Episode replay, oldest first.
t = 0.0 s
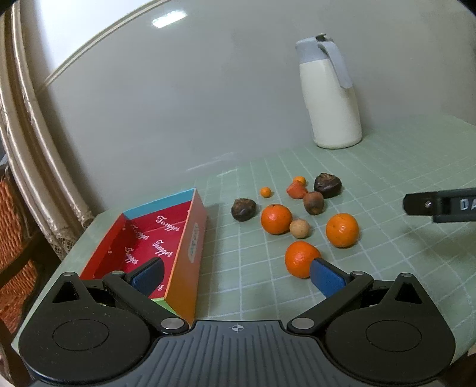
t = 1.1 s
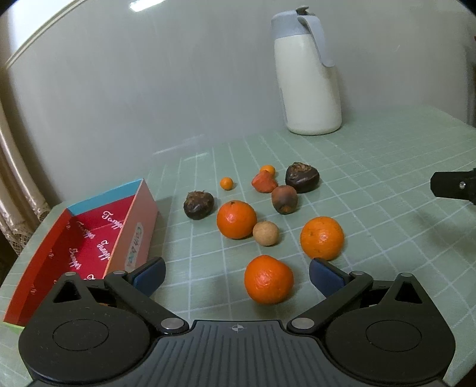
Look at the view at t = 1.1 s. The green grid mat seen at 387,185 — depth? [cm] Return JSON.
{"result_cm": 24.2}

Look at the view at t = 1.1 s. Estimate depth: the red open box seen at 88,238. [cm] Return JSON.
{"result_cm": 30.6}

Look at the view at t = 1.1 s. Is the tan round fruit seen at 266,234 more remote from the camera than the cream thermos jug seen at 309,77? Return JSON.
{"result": false}

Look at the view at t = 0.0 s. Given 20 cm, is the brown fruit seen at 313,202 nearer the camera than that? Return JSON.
{"result": false}

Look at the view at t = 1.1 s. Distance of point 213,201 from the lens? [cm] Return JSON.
{"result_cm": 29.0}

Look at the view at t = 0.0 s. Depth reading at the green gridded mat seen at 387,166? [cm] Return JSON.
{"result_cm": 33.9}

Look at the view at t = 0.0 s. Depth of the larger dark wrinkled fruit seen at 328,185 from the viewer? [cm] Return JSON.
{"result_cm": 31.6}

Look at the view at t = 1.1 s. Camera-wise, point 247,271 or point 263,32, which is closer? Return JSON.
{"result": "point 247,271"}

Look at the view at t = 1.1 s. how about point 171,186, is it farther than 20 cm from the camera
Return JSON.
{"result": true}

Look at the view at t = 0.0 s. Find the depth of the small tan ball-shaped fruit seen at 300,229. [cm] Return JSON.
{"result_cm": 26.2}

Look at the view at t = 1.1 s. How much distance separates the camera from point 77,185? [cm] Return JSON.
{"result_cm": 55.2}

